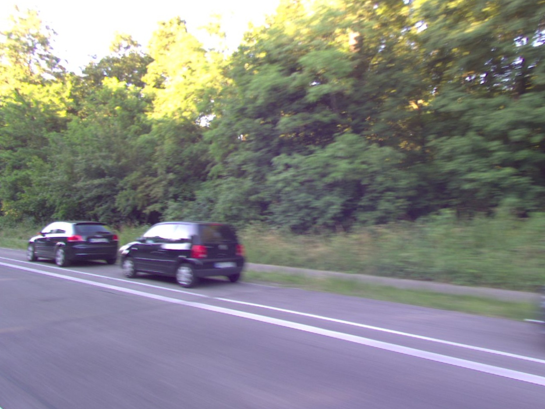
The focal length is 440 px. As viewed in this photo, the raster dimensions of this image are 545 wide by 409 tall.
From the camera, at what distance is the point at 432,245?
40.8 feet

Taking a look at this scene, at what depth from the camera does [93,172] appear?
26638 mm

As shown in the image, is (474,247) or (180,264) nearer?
(180,264)

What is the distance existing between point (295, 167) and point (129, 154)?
444 inches

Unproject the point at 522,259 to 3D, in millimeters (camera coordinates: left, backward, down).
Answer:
(-6138, -10523, 1309)

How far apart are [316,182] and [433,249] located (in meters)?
8.11

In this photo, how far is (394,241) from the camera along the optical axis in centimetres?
1374

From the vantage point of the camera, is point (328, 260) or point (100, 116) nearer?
point (328, 260)

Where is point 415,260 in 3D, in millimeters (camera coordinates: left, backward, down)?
(-3851, -11655, 1471)

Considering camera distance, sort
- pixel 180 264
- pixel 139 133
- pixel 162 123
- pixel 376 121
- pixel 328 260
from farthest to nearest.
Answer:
pixel 139 133 > pixel 162 123 > pixel 376 121 > pixel 328 260 > pixel 180 264

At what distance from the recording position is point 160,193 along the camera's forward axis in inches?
917

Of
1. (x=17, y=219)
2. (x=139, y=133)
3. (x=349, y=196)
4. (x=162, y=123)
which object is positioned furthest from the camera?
(x=17, y=219)

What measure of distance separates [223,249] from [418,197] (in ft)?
46.7

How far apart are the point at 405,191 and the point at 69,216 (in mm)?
23194

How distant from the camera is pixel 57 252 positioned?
13.8 metres

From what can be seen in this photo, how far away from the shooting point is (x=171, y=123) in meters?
26.2

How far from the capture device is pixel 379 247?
44.8 feet

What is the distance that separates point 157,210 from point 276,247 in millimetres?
9523

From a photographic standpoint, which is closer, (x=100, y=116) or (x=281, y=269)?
(x=281, y=269)

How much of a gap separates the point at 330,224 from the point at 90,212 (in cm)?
2071

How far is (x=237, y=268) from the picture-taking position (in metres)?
10.0

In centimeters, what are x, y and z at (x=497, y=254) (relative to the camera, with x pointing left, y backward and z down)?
(-568, -1082, 123)

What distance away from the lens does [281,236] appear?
54.2 feet
